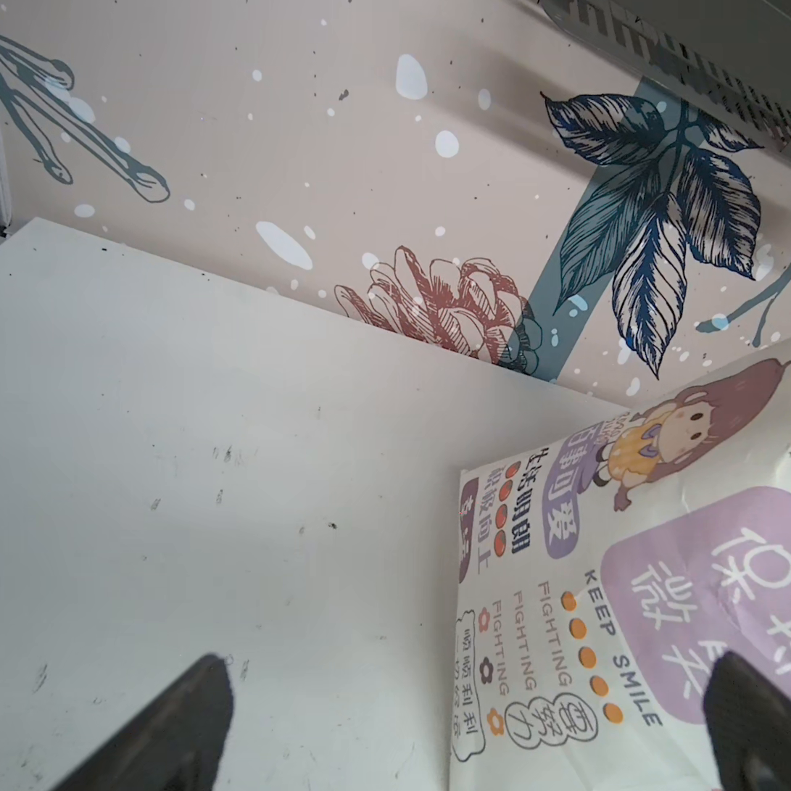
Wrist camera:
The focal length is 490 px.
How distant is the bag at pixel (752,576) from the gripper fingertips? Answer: around 4.5 inches
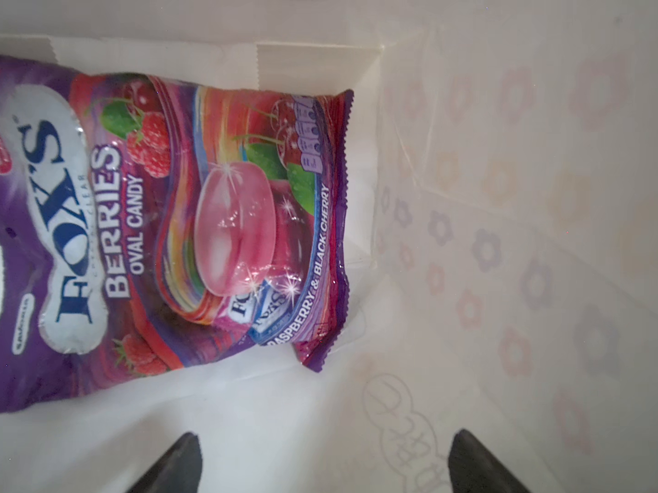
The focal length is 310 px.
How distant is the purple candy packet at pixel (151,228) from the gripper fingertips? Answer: around 3.6 inches
